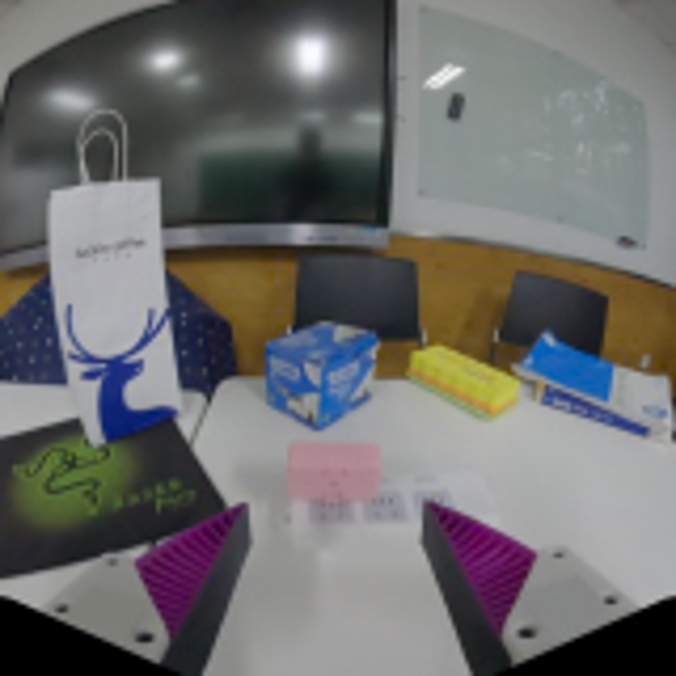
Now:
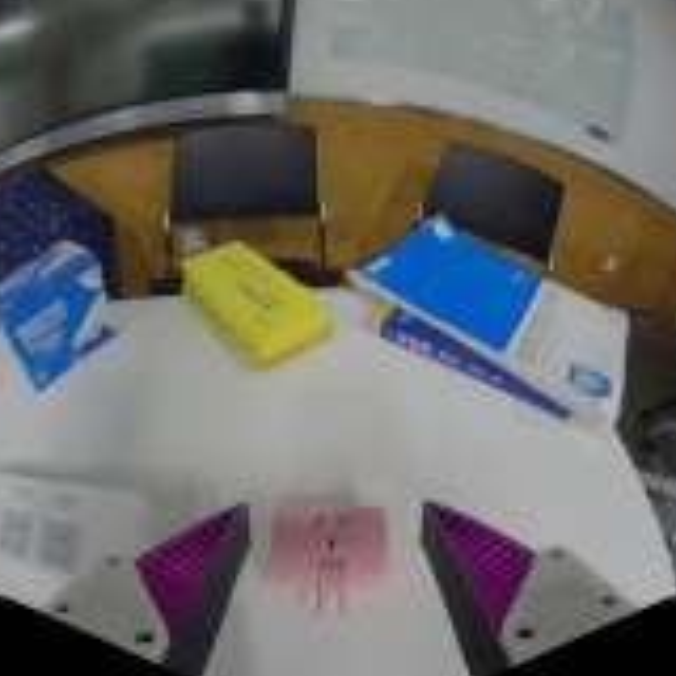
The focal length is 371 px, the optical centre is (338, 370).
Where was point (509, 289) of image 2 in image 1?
[597, 372]
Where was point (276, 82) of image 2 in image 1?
[378, 218]
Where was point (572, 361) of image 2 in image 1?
[642, 404]
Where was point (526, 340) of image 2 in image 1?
[616, 395]
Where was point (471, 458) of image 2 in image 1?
[607, 454]
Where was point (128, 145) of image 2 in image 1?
[242, 260]
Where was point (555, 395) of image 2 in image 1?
[639, 420]
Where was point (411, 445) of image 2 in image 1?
[579, 449]
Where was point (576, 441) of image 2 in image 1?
[654, 446]
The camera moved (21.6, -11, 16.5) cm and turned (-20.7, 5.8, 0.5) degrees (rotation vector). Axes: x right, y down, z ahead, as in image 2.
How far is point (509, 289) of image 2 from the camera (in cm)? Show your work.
Match in image 1: (597, 372)
Lens distortion: too large to triangulate
Depth ≈ 40.8 cm
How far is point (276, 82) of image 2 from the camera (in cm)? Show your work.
Match in image 1: (378, 218)
Lens distortion: too large to triangulate
Depth ≈ 85.9 cm
